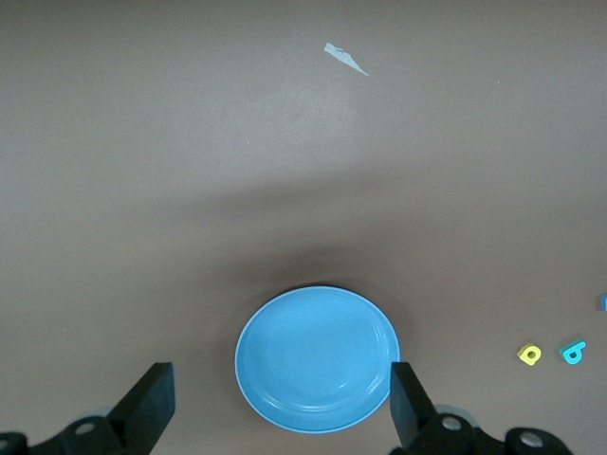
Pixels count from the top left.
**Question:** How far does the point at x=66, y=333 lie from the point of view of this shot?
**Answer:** 44.1 centimeters

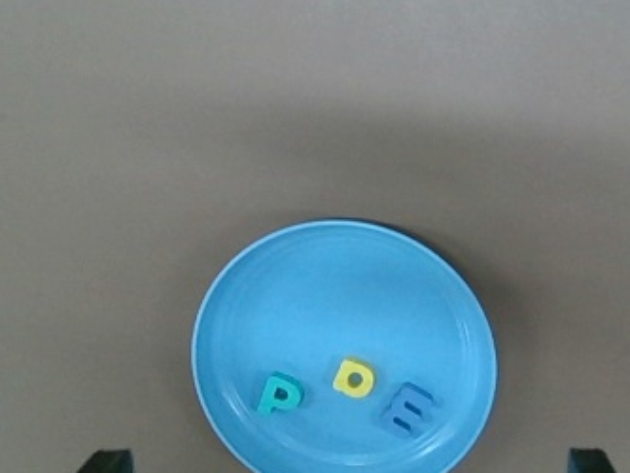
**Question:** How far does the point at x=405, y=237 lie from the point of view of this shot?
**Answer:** 44.7 centimeters

